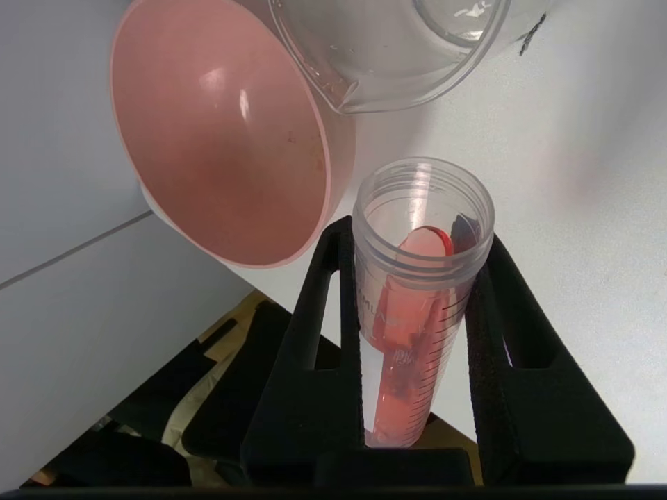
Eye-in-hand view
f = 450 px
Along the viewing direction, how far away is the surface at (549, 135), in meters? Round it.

0.22 meters, roughly.

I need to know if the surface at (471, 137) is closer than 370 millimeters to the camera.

Yes

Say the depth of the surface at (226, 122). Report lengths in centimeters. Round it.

30 centimeters, roughly.

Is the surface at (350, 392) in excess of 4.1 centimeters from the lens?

Yes

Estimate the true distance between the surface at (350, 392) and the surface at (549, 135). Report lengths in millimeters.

I'd say 200 millimeters.

